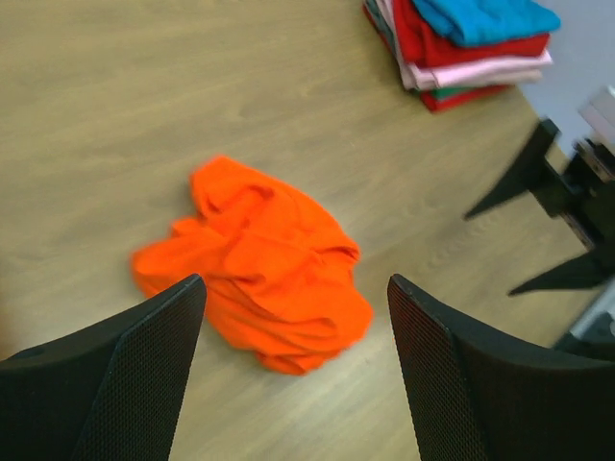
### Measure the surface at (363, 181) to the surface at (1, 149), straight line. In cm, please. A rough figure will do.
39

### Compute the depth of the surface at (434, 353) in camera coordinates. In cm, please. A rough figure will do.
9

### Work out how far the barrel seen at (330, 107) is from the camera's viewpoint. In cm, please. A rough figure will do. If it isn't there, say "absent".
absent

### Calculate the distance from the surface at (421, 143) to the teal blue t-shirt seen at (480, 17). In cm, please. A rough figure will do. If it isn't there, say "absent".
18

### Give a pixel on a crumpled bright orange t-shirt, and its distance along the optical axis in cm. If it isn't there, say "absent".
(259, 259), 30cm

